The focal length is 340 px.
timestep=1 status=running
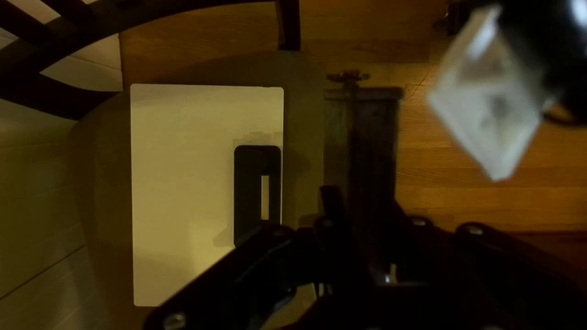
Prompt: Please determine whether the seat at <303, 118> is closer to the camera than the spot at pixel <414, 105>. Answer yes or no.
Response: Yes

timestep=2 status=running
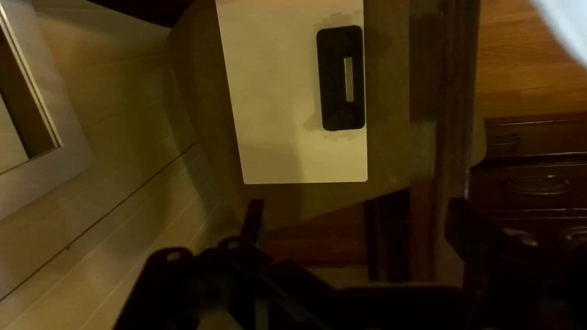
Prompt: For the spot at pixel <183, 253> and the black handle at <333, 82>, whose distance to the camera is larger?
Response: The black handle at <333, 82>

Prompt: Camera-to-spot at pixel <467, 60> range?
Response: 177 mm

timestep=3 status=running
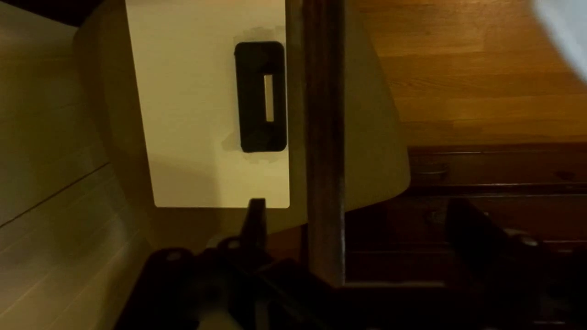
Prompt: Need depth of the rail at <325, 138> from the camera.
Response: 157 mm

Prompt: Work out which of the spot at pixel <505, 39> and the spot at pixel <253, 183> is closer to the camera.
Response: The spot at pixel <253, 183>

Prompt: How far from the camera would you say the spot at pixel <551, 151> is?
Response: 763 mm

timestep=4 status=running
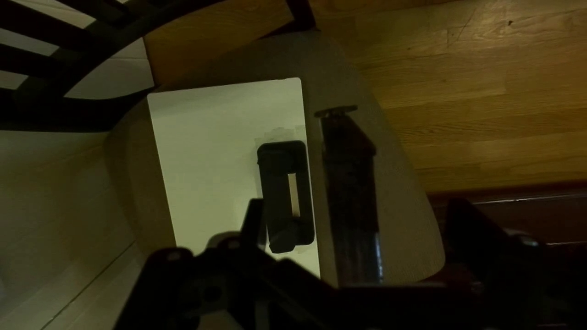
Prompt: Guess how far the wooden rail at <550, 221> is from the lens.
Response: 646 mm

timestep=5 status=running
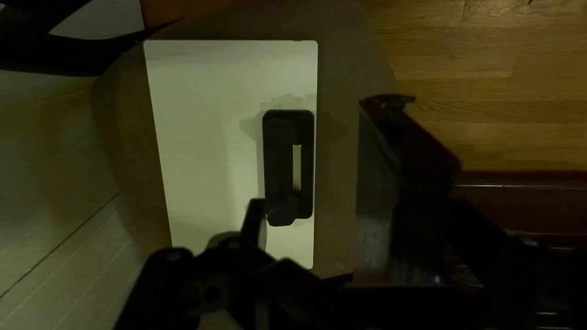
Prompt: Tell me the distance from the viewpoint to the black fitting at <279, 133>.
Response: 381 mm

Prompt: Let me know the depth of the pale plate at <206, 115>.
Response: 398 mm

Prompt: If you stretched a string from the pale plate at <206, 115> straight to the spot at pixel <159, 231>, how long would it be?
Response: 189 mm

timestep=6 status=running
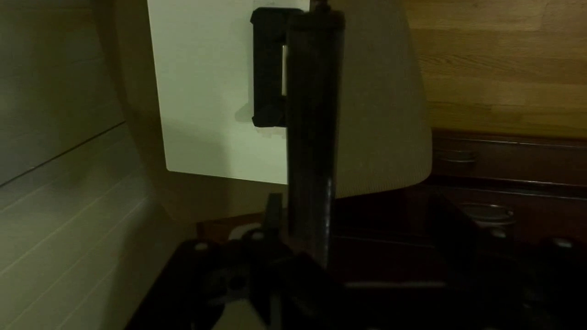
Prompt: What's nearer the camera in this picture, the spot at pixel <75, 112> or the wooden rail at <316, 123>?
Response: The wooden rail at <316, 123>

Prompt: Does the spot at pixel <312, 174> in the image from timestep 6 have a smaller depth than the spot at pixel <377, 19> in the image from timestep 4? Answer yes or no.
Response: Yes

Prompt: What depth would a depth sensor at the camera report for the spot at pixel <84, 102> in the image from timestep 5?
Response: 589 mm

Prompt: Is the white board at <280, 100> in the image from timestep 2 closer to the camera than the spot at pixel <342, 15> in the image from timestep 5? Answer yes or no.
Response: No

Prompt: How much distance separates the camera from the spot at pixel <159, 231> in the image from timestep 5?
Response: 472 mm

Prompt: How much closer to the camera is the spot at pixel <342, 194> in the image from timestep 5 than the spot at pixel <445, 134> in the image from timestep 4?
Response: 440 mm

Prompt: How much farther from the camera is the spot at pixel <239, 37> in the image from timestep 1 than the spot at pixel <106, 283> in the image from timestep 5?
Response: 203 mm

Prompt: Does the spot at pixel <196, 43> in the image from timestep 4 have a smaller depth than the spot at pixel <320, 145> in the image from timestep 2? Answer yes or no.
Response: No

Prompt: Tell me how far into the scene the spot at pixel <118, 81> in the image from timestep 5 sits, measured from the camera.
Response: 410 mm

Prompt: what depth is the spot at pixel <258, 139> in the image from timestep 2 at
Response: 517 mm

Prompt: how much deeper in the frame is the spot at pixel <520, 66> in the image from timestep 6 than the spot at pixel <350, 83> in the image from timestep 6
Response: 388 mm

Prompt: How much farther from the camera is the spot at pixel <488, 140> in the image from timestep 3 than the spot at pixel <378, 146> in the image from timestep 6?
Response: 488 mm

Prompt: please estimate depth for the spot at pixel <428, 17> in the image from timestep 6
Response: 778 mm

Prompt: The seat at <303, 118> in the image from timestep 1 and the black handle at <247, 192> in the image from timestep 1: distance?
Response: 120 mm

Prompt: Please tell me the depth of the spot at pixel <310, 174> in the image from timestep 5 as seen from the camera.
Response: 404 mm

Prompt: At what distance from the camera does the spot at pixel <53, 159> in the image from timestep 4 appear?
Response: 528 mm

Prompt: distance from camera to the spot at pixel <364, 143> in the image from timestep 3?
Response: 456 mm

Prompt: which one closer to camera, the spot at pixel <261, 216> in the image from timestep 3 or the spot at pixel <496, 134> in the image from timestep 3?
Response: The spot at pixel <261, 216> in the image from timestep 3

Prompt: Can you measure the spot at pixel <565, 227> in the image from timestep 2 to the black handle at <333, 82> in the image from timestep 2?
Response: 351 mm

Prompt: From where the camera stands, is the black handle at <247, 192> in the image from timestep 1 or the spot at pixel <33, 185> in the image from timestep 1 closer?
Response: The black handle at <247, 192> in the image from timestep 1

